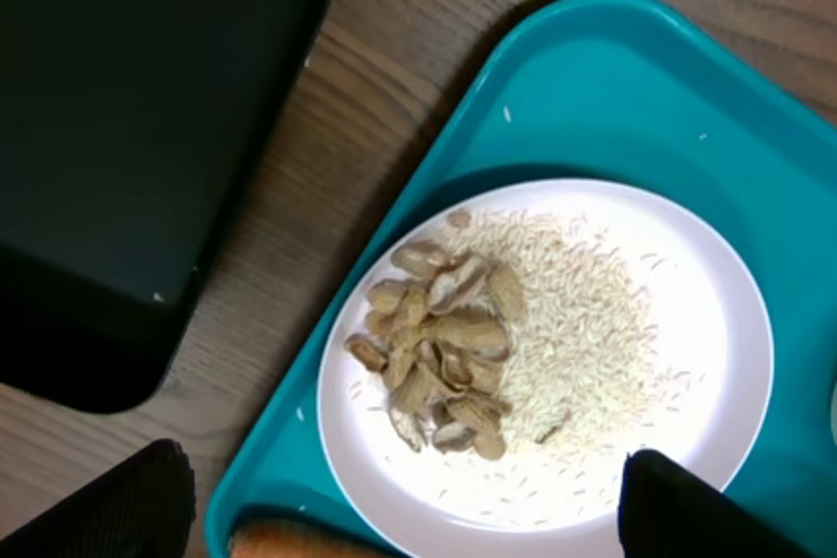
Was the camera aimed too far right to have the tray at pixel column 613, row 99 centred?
no

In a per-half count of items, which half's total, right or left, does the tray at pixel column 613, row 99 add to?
right

